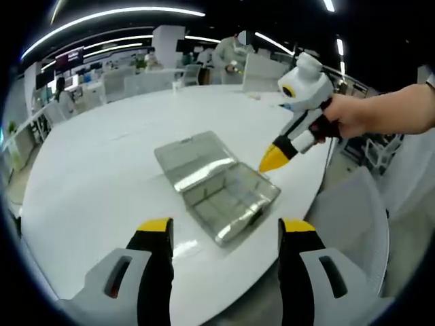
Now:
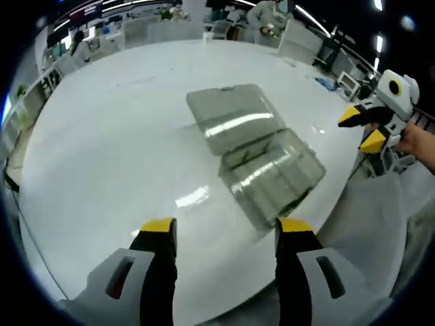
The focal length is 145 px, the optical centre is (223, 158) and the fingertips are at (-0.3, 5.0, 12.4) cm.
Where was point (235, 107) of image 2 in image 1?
[194, 154]
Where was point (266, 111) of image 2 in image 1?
[222, 151]
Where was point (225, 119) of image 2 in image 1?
[186, 165]
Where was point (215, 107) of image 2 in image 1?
[177, 157]
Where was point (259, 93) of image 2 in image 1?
[214, 138]
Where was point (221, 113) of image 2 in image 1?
[182, 161]
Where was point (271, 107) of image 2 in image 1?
[226, 148]
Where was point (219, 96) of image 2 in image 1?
[180, 148]
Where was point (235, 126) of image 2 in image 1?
[195, 169]
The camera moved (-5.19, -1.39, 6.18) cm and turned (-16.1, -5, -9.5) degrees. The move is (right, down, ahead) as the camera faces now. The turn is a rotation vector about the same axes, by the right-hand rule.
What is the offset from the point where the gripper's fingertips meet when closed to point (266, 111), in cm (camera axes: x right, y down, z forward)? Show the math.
In image 1: (222, 151)
Lens distortion: too large to triangulate
Depth ~ 27.7 cm
Right of the camera ~ 8.9 cm
Down from the camera ~ -9.6 cm
From the fingertips = (right, down, depth) - fingertips = (8.9, -9.6, 27.7) - (-0.3, 5.0, 12.4) = (9.2, -14.6, 15.3) cm
Between the fingers? no
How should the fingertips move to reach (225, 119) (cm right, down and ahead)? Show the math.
In image 1: (186, 165)
Lens distortion: too large to triangulate
Depth ~ 23.8 cm
Right of the camera = (x - centre x) * depth / focal length = (225 - 223) * 23.8 / 145 = 0.3 cm
Down from the camera = (y - centre y) * depth / focal length = (119 - 158) * 23.8 / 145 = -6.4 cm
From the fingertips = (right, down, depth) - fingertips = (0.3, -6.4, 23.8) - (-0.3, 5.0, 12.4) = (0.6, -11.4, 11.4) cm
Between the fingers? no
